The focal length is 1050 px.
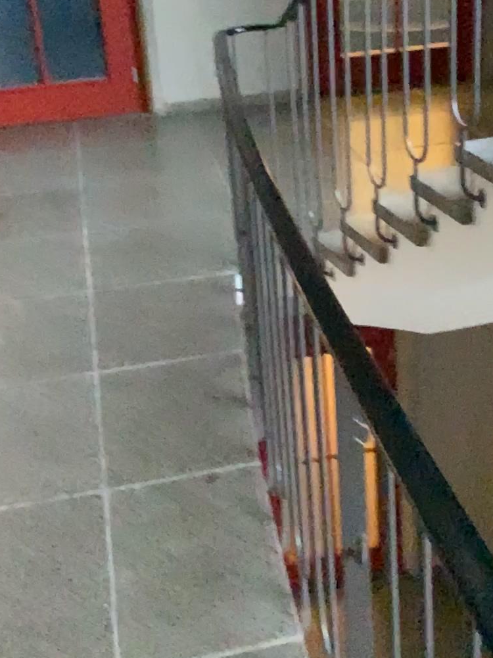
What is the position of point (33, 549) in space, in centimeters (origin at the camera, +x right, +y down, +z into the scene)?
(-51, 53, 259)

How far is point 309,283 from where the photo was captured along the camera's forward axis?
2040mm

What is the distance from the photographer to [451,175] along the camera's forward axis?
2.80m

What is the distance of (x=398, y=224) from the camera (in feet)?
10.6

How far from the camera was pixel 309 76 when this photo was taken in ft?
11.5

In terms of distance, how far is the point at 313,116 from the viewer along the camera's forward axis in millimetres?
3615

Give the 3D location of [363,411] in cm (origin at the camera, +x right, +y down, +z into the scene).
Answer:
(16, 11, 144)

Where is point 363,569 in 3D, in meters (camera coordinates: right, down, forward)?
(0.18, 0.37, 1.66)

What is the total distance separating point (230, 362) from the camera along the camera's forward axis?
136 inches

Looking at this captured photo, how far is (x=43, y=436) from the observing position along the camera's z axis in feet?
10.1

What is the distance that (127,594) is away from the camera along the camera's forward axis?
242 cm

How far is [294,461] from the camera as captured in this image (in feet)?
7.30
